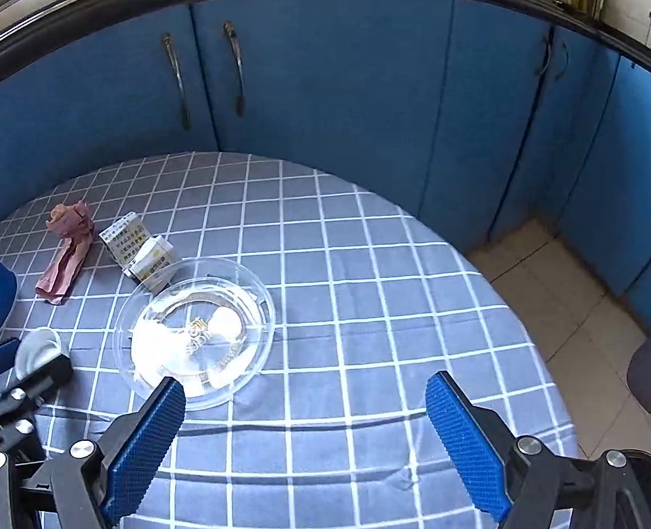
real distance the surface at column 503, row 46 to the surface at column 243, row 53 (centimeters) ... 49.2
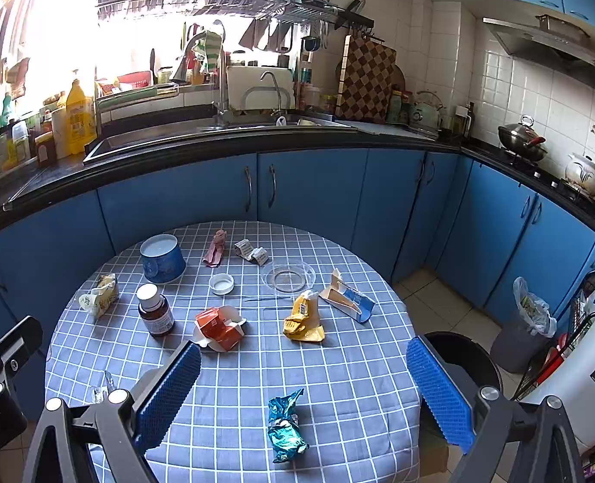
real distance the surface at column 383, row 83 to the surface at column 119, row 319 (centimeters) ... 141.1
